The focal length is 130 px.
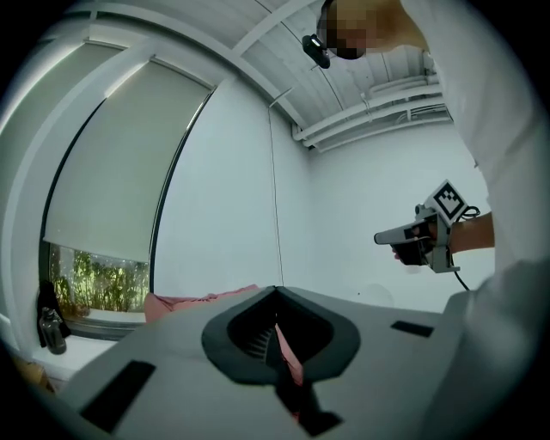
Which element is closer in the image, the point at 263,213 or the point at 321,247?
the point at 263,213

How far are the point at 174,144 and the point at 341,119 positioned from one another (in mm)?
1777

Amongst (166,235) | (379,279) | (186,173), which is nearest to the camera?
(166,235)

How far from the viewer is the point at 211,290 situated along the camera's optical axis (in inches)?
23.52

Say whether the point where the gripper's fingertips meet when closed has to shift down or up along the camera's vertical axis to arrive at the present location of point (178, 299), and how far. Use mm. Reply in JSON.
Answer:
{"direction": "down", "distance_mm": 294}

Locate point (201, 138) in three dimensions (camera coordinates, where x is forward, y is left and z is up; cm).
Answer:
(64.3, 42.9, 49.5)

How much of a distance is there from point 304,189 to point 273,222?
0.737m

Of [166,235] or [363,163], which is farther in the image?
[363,163]

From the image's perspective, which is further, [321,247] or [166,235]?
[321,247]

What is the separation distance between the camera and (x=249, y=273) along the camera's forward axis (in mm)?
794

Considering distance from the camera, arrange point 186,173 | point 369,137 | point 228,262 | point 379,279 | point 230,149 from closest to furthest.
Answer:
point 186,173, point 228,262, point 230,149, point 379,279, point 369,137

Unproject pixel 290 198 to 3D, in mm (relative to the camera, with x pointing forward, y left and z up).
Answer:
(1250, -164, 219)

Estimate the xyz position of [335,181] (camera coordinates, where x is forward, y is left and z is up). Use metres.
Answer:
(1.520, -0.791, 0.504)

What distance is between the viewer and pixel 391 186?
3.588 ft

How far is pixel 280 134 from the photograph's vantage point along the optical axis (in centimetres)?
131.5

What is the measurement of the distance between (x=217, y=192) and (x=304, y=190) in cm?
109.2

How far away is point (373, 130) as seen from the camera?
1197 mm

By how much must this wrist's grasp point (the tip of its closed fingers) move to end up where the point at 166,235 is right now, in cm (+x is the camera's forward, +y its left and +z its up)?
(36.5, 47.8, -0.7)

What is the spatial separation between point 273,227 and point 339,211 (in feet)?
2.947

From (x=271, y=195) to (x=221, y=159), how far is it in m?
0.473

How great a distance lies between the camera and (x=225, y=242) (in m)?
0.707

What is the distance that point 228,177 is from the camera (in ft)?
2.530

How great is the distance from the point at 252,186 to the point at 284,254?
0.617 m

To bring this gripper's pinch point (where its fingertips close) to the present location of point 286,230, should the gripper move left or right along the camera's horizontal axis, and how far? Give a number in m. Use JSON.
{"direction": "right", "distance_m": 0.110}

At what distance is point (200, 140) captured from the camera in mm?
637

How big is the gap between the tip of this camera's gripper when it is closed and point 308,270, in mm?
1392

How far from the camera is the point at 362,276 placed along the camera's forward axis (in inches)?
45.35
